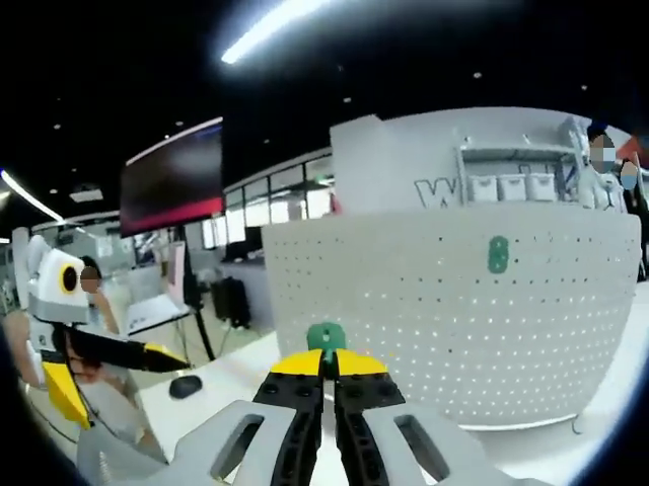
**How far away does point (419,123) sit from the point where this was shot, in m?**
Approximately 2.32 m.

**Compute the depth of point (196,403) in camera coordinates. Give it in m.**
Approximately 0.33 m.

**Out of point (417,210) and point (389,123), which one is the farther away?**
The farther one is point (389,123).

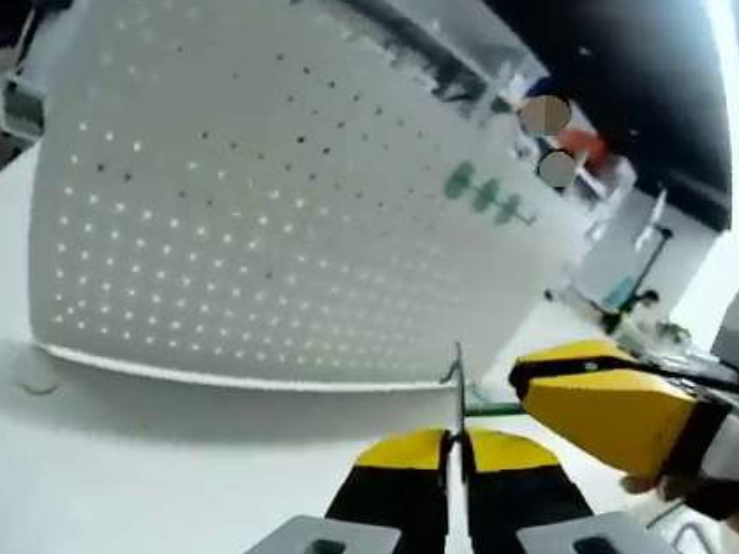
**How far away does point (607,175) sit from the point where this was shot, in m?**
Approximately 4.08 m.

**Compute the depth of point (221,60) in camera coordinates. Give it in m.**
Approximately 0.23 m.

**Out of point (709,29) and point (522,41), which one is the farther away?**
The farther one is point (522,41).

